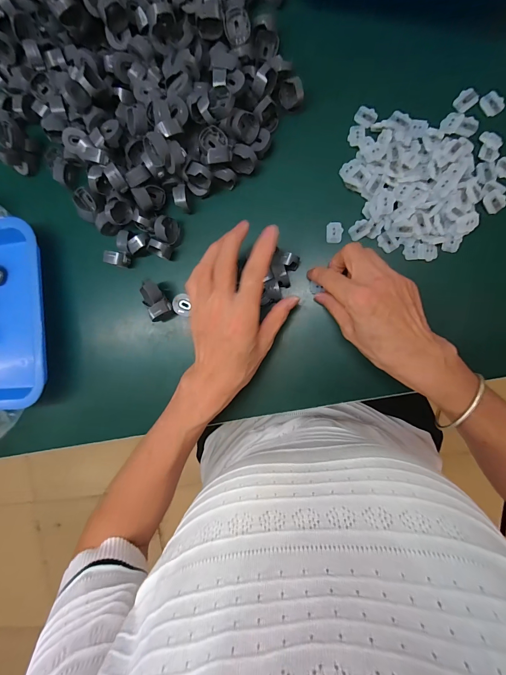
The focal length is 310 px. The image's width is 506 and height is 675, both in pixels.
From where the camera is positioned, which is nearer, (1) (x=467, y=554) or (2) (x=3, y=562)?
(1) (x=467, y=554)

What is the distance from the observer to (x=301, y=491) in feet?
0.790

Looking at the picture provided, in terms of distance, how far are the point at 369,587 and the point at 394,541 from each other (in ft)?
0.106

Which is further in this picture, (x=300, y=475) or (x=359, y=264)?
(x=359, y=264)

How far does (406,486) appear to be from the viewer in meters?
0.229

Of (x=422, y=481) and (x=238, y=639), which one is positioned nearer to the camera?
(x=238, y=639)

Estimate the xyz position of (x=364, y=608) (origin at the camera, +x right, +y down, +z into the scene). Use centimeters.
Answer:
(6.1, 14.8, 17.3)

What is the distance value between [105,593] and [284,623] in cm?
17.1

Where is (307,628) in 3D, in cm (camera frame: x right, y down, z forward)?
(2.9, 15.6, 17.0)

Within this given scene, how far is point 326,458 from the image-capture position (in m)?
0.267

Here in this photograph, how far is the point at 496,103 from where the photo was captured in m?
0.309

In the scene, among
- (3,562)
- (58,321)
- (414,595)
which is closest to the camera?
(414,595)

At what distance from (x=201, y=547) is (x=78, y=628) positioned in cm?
11.5

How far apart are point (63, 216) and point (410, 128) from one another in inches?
15.93

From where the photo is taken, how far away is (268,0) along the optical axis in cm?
33.2

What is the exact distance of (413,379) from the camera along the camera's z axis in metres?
0.276

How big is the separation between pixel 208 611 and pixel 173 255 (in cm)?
32.3

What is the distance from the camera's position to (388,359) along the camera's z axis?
280 millimetres

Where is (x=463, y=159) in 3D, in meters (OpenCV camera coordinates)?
(0.210, -0.178, 0.310)

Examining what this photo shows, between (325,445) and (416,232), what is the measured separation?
0.228 metres

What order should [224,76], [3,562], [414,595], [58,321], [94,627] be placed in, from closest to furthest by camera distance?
[414,595], [94,627], [224,76], [58,321], [3,562]

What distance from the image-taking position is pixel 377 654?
0.156 metres

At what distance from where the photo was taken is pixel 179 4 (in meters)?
0.312
